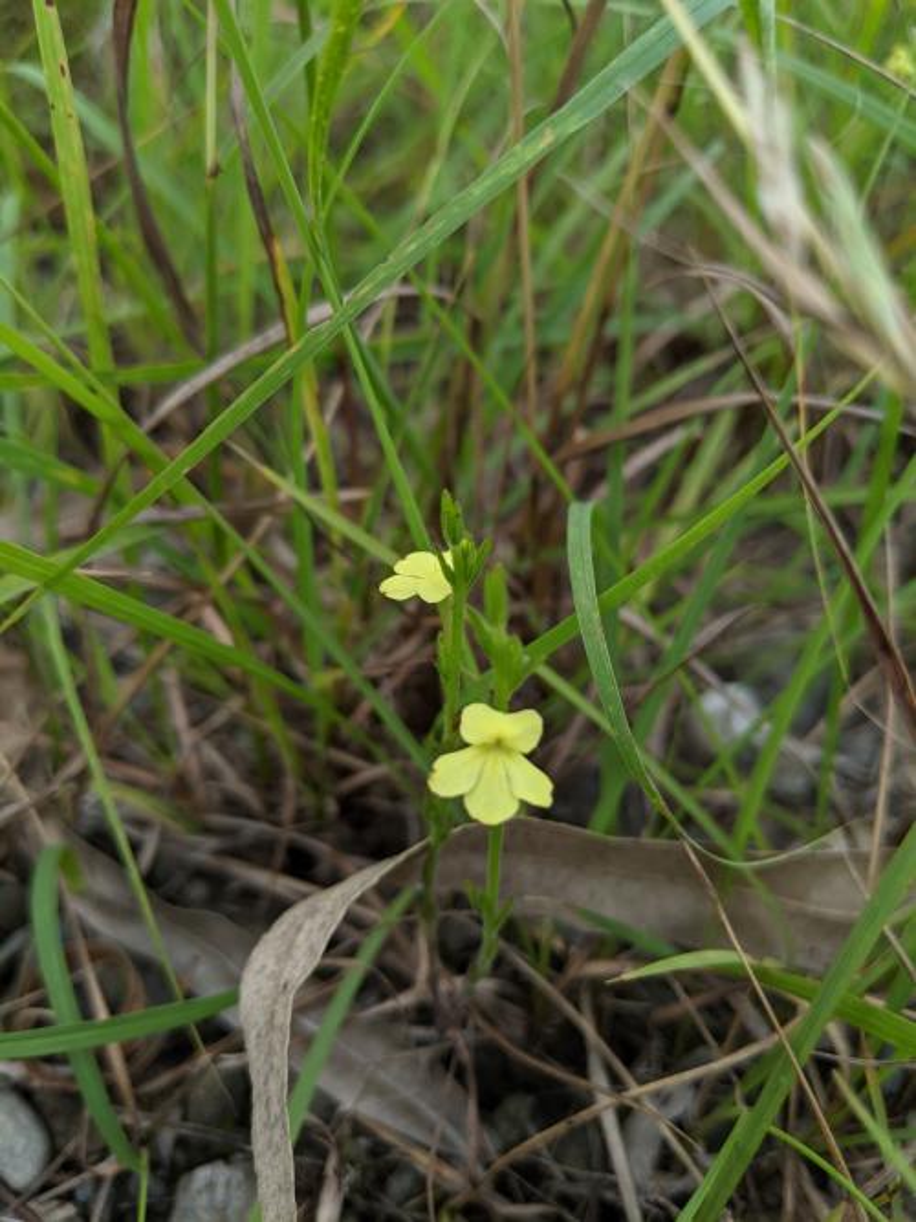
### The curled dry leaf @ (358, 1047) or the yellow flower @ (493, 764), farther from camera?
the curled dry leaf

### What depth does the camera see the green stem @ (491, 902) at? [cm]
17.3 centimetres

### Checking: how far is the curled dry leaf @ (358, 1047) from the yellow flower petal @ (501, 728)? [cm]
5.6 centimetres

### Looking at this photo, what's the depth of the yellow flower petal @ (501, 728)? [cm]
15.3 centimetres

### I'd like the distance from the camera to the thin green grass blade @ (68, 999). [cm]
18.5 centimetres

